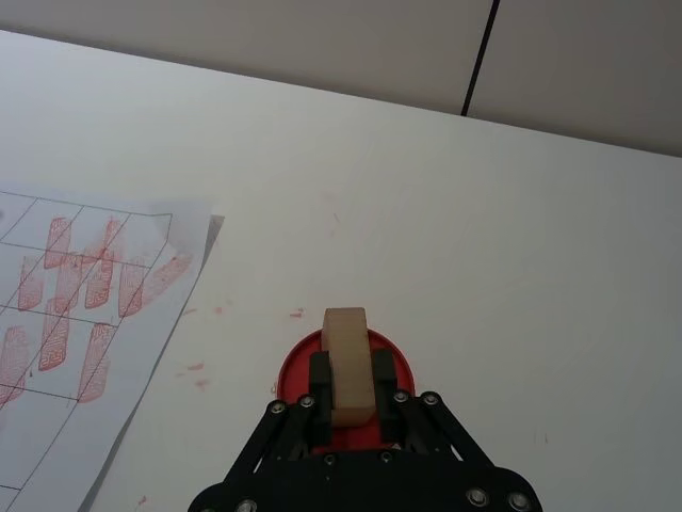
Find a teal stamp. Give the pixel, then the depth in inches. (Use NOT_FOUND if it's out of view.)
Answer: NOT_FOUND
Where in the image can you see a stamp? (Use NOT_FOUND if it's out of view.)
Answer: <346, 332>
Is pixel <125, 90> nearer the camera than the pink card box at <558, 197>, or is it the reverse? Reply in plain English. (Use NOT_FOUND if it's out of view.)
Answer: NOT_FOUND
